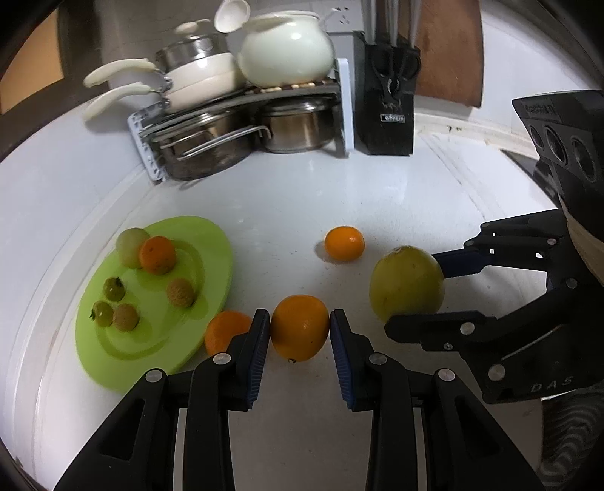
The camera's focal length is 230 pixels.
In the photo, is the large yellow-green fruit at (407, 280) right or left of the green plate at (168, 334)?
right
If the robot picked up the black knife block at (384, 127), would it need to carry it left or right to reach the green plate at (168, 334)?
left
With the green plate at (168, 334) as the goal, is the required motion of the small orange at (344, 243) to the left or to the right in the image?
left
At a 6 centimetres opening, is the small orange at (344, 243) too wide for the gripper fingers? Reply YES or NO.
NO
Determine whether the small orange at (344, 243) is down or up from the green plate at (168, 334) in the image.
up
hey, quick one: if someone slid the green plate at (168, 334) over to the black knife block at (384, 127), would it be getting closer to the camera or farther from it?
farther
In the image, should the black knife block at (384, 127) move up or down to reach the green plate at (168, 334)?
down
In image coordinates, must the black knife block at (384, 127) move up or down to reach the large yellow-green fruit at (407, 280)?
down
